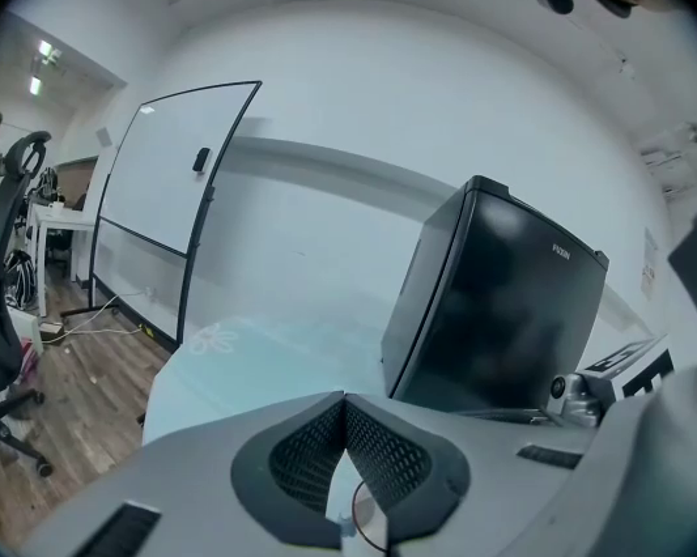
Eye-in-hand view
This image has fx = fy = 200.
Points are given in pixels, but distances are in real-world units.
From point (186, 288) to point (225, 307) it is 34.1 centimeters.
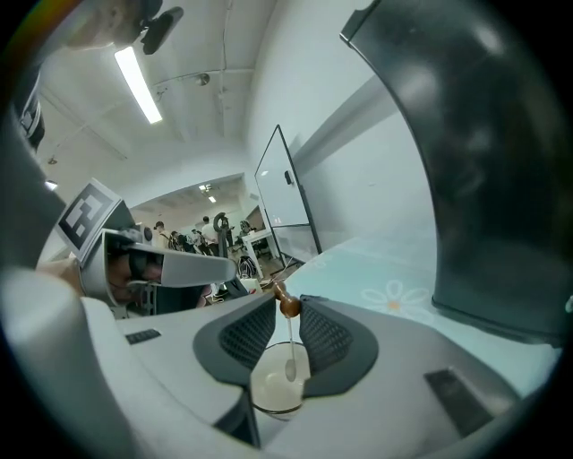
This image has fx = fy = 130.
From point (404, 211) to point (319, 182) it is 79.2 centimeters.
